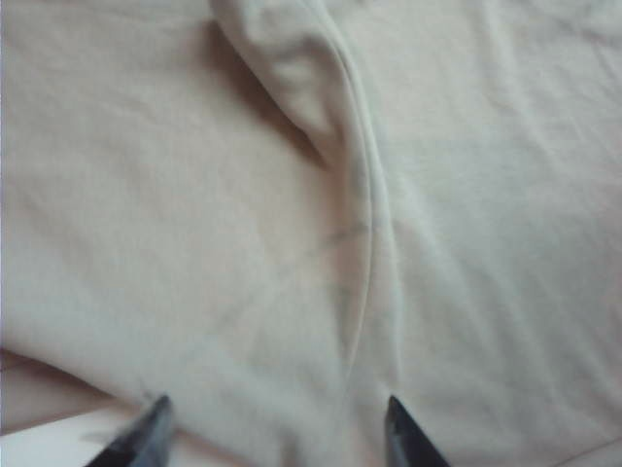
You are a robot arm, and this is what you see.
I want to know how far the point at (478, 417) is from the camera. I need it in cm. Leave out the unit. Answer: 20.9
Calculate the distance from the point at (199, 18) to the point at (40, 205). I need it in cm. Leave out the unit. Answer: 10.2
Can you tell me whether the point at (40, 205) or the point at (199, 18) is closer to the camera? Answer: point at (40, 205)
